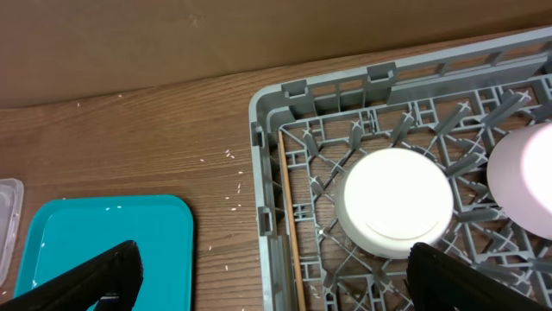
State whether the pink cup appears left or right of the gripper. The pink cup? right.
